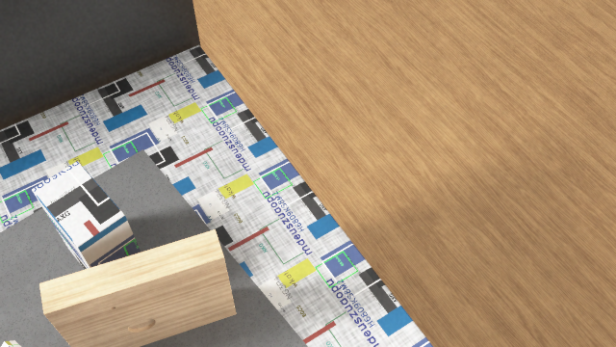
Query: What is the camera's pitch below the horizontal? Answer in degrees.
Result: 55
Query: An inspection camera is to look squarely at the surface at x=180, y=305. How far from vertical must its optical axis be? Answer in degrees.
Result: 90
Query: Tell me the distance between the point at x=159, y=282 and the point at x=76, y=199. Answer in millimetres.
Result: 144
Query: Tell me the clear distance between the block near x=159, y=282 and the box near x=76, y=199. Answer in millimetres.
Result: 34
